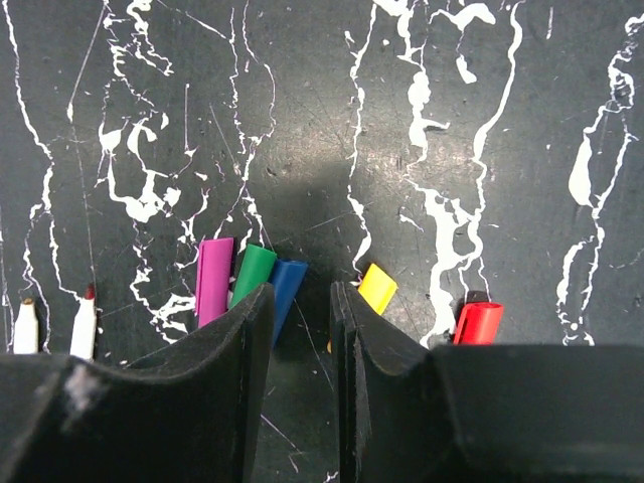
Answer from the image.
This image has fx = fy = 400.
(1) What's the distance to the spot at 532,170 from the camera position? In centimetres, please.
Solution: 16.0 centimetres.
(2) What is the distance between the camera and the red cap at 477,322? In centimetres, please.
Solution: 16.2 centimetres.
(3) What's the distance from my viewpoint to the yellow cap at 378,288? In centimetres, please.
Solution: 15.9 centimetres.
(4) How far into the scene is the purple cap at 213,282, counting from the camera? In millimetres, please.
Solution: 161 millimetres.
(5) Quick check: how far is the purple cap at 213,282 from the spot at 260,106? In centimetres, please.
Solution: 7.4 centimetres.
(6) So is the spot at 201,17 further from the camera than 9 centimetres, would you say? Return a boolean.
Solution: True
